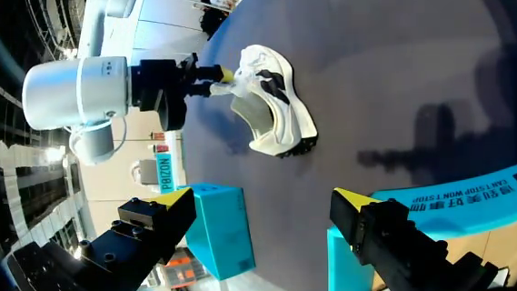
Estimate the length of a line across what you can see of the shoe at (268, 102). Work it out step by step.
Actual size ≈ 12.3 cm
Opposite edges: (238, 115), (294, 92)
Size in pixels = sqrt((294 - 238)^2 + (115 - 92)^2) = 61 px
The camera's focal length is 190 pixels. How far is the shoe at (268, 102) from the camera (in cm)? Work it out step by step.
Depth = focal length * actual size / size in pixels = 190 * 12.3 / 61 = 38.3 cm
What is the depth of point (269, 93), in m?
0.356
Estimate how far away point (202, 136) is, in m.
0.859
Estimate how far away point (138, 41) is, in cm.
196.0
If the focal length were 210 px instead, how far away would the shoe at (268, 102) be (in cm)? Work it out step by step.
Depth = focal length * actual size / size in pixels = 210 * 12.3 / 61 = 42.3 cm
